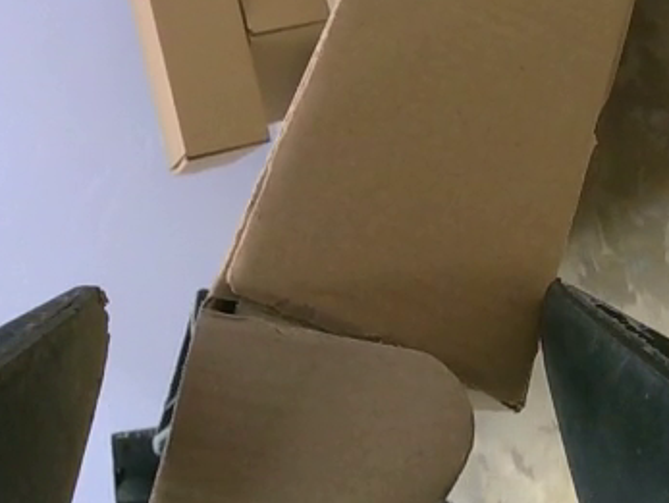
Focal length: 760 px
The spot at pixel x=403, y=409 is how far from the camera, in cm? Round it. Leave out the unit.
13
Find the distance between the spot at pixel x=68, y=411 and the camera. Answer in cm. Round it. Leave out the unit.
13
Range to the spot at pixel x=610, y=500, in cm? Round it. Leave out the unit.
12
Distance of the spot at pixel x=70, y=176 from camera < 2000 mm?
Yes
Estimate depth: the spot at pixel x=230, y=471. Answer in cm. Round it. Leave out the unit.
13
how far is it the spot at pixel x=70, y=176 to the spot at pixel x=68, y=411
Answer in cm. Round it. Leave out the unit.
69
